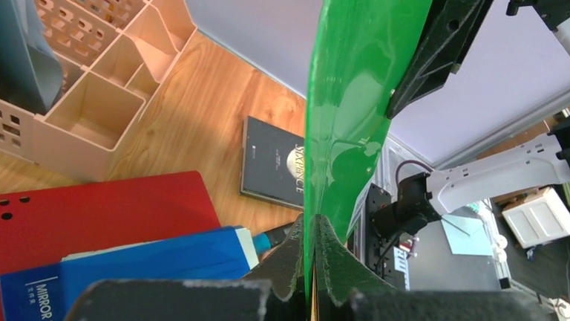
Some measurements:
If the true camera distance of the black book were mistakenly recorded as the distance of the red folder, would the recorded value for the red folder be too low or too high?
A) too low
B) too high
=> B)
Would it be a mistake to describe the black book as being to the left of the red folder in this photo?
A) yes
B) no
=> A)
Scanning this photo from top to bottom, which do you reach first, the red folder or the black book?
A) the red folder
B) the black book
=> B)
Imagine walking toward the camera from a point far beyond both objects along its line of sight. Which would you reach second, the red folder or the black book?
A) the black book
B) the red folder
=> B)
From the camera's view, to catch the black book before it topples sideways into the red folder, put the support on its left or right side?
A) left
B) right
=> A)
